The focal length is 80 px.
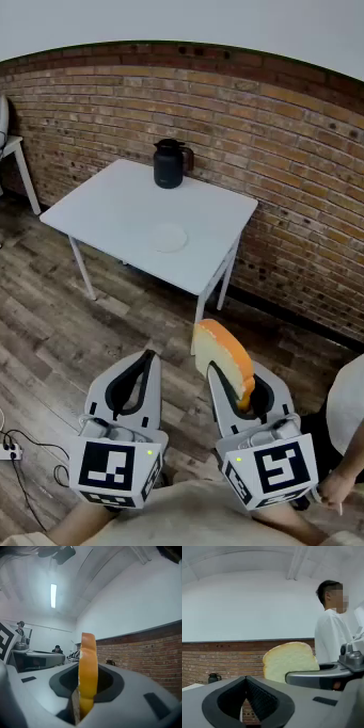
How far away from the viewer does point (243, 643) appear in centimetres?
103.8

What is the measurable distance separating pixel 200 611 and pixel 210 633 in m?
0.497

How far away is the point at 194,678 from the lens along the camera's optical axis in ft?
2.144

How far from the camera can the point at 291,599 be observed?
4.374 feet

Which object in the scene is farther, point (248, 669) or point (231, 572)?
point (231, 572)

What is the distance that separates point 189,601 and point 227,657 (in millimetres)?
1359

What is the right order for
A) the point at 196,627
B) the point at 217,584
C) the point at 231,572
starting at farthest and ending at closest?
1. the point at 231,572
2. the point at 217,584
3. the point at 196,627

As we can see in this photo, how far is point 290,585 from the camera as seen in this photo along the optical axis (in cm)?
146.2

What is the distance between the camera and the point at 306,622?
1277 mm

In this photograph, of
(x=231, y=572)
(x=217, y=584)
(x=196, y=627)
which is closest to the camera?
(x=196, y=627)

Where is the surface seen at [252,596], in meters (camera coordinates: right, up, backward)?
(-0.295, 0.668, -1.138)

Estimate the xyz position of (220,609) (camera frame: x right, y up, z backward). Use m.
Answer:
(-0.761, 0.453, -0.940)

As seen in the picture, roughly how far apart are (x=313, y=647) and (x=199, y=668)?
1.890m

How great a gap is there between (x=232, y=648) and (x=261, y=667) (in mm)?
513

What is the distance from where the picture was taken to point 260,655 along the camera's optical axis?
1.056 m

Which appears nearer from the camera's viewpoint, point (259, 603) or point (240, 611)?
point (240, 611)

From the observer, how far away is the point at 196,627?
0.761m

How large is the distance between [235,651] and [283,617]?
2.881 ft

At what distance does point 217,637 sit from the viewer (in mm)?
823

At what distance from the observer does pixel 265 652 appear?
1090 mm

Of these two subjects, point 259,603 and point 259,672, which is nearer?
point 259,672

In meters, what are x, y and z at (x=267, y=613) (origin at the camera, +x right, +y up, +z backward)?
(-0.075, 0.352, -1.115)

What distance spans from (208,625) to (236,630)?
17.82 inches
